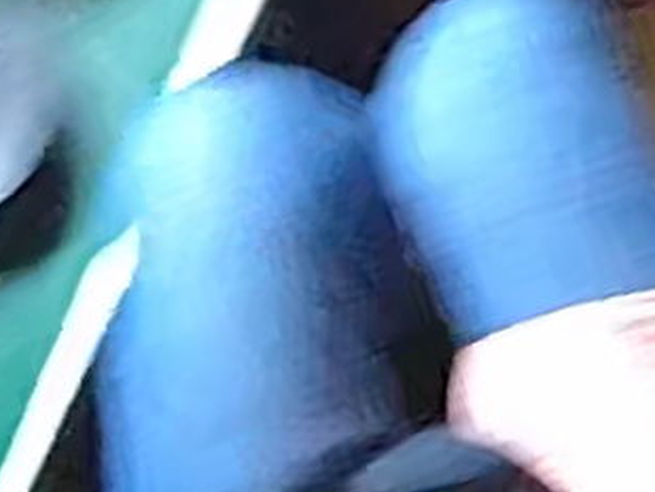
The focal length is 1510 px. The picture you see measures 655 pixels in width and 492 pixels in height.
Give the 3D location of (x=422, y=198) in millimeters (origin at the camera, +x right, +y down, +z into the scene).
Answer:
(39, -20, 620)

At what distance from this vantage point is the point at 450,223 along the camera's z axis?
0.615 meters

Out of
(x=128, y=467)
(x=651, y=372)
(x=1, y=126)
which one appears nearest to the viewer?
(x=651, y=372)

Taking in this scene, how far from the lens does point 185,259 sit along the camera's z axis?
0.636 m

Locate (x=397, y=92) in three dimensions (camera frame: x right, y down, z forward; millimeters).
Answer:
(30, -66, 642)

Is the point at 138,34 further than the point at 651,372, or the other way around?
the point at 138,34

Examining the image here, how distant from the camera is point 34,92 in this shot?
0.689 metres

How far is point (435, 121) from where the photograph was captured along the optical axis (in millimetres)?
625

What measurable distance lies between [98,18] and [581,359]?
0.281 m

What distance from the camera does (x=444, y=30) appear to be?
634 millimetres

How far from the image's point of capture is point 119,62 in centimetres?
69.2

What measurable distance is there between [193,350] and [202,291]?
0.026m

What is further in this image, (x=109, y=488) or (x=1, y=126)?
(x=1, y=126)

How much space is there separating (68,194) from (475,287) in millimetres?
199

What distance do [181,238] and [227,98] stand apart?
0.065 metres

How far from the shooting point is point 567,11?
0.637 metres

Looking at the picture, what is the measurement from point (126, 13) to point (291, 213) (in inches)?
5.24

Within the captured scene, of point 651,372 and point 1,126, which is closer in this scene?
point 651,372

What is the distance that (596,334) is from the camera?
1.834 feet

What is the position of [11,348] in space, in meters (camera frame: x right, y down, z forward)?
(-0.139, 0.045, 0.675)

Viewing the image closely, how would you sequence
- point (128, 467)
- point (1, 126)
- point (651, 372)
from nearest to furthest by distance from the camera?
point (651, 372)
point (128, 467)
point (1, 126)

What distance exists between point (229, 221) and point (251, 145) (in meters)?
0.037

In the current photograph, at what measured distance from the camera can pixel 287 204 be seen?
64.0 cm
